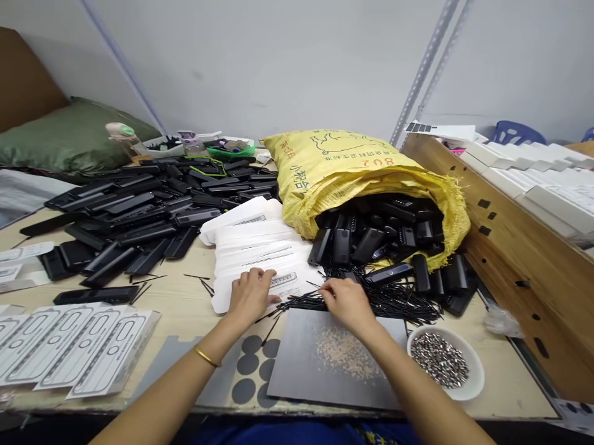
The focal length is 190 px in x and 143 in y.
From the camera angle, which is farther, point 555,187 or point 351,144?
point 351,144

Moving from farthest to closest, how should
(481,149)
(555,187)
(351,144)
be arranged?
(351,144) > (481,149) > (555,187)

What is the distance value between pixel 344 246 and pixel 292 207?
18.9 cm

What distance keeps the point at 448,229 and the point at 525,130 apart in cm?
134.5

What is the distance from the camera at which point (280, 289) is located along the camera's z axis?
436 millimetres

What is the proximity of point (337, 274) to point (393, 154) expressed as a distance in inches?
19.97

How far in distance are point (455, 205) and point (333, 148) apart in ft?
1.38

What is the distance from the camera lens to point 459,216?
0.41 m

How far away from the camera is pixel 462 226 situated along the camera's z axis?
42.0 centimetres

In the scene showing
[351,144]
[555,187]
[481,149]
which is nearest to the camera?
[555,187]

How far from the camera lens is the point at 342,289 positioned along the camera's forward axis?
0.32 m

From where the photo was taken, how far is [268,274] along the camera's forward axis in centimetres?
40.0

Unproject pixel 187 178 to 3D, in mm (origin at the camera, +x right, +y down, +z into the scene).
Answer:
(-407, -224, 798)

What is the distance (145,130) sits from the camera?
125.6cm

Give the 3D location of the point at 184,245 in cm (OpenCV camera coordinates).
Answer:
(-28.8, 8.0, 55.3)

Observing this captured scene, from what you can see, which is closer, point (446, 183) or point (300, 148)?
point (446, 183)

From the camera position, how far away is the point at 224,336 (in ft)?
0.98

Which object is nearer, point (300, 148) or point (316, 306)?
point (316, 306)

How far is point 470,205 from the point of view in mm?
456

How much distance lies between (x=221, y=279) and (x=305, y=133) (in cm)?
68.7

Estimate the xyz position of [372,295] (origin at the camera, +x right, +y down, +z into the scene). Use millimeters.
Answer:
(167, 214, 413)

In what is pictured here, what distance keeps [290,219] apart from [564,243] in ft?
1.71

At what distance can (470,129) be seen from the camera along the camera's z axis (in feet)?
2.28
